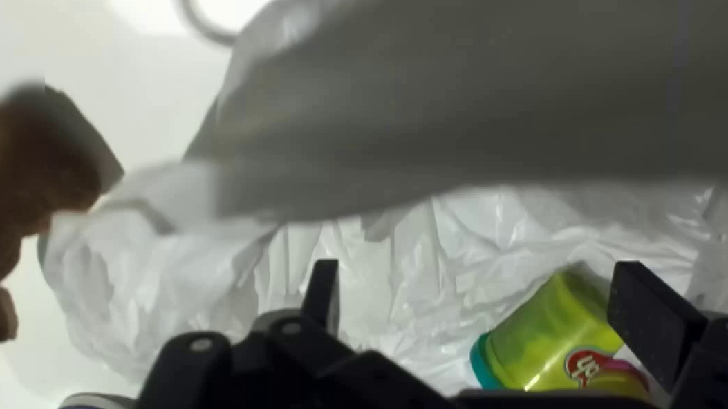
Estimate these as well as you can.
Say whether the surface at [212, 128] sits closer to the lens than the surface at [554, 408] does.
no
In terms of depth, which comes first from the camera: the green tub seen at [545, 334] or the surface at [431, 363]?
the green tub seen at [545, 334]
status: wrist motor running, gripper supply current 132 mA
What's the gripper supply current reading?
The gripper supply current is 132 mA.
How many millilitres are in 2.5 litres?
2.5 litres is 2500 millilitres.
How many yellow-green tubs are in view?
There is one yellow-green tub.
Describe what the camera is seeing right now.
A black gripper is reaching into a crinkled white plastic bag holding a yellow-green tub with a teal end, with a blurry hand at the left edge.
